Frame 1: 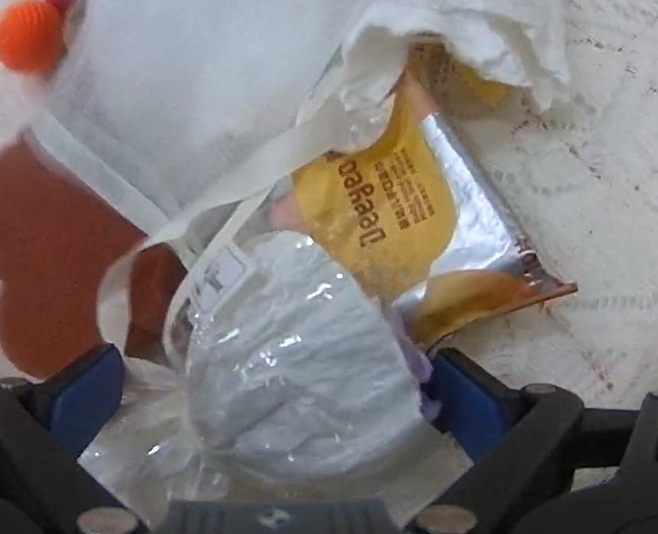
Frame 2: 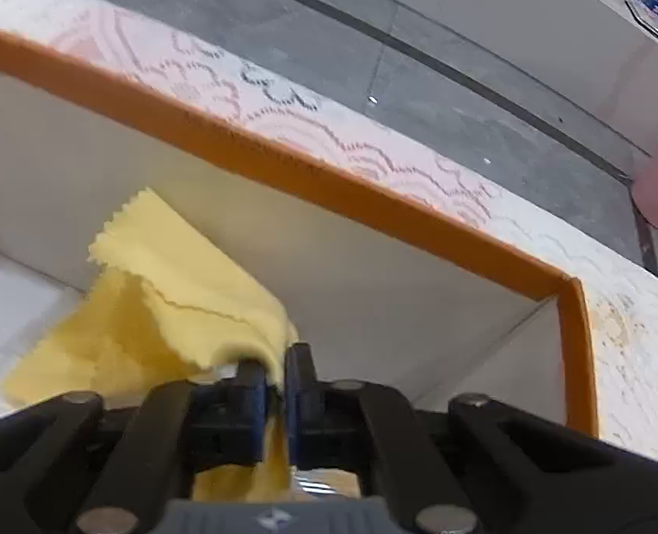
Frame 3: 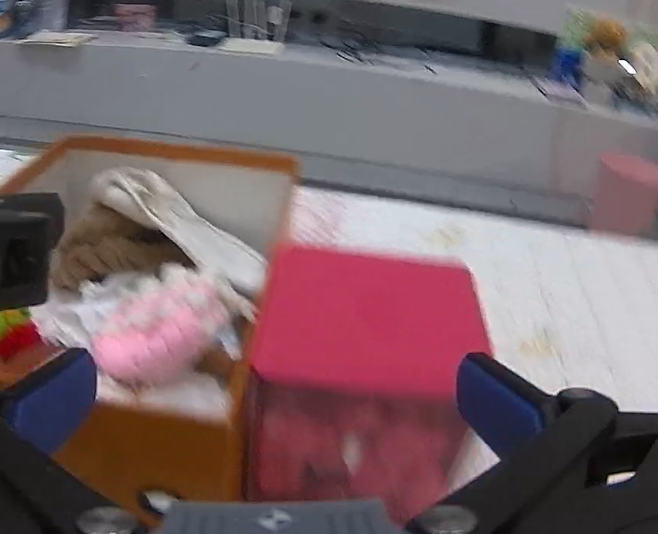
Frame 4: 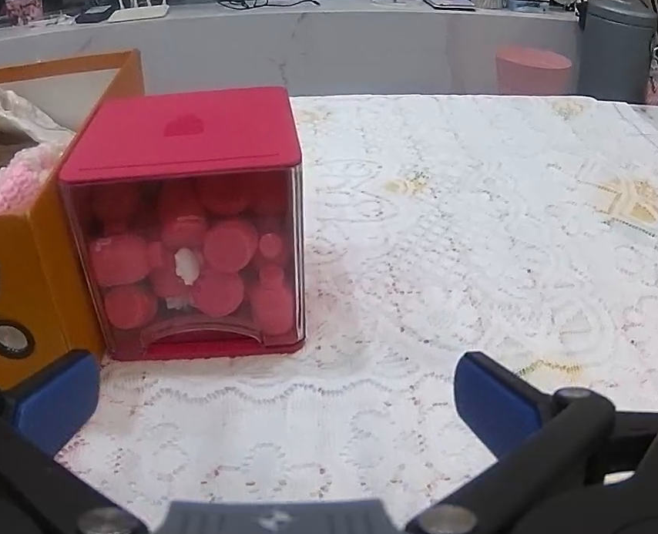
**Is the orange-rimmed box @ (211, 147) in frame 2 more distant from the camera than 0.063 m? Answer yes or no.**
Yes.

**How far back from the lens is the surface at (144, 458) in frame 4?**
0.254 m.

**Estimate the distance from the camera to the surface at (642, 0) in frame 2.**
1.391 m.

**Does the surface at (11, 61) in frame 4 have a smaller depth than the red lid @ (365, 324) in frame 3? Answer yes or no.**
No.

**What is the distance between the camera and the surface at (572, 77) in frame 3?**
1.784 m.

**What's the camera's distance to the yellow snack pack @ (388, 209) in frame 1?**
0.180 m.

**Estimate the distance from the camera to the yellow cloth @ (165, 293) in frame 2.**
0.127 m.

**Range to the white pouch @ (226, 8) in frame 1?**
0.187 m.

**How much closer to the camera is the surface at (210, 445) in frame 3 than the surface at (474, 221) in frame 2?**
0.114 m.

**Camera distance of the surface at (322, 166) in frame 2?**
0.152 m.

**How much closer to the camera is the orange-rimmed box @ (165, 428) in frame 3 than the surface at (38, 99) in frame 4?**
0.211 m.

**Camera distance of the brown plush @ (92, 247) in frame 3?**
0.396 m.

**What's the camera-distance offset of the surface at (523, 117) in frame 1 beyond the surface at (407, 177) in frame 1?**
0.029 m.

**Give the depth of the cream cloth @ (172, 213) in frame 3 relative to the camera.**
0.427 m.

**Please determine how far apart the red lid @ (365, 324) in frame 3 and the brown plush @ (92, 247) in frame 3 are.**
0.221 m.

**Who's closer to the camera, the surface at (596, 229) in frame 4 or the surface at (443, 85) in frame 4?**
The surface at (596, 229) in frame 4.

